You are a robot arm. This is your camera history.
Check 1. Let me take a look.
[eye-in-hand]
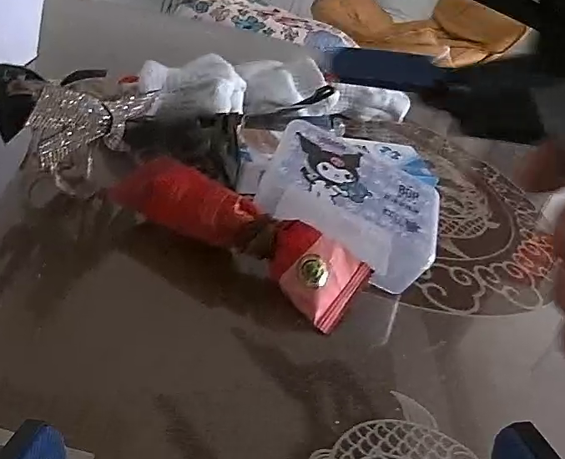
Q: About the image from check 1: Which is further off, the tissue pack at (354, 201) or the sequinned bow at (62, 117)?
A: the tissue pack
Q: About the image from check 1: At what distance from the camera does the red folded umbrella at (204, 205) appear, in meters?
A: 0.230 m
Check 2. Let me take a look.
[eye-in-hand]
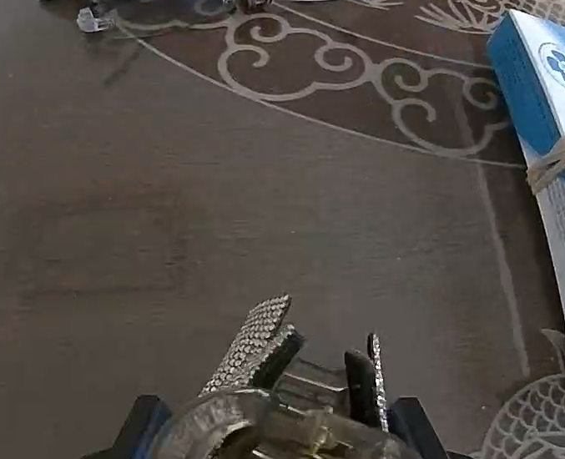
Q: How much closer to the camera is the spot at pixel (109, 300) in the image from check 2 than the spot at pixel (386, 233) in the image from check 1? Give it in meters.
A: 0.089 m
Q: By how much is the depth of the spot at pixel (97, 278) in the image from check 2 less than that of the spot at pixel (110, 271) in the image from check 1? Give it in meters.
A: 0.063 m
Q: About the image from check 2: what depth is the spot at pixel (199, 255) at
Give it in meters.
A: 0.159 m
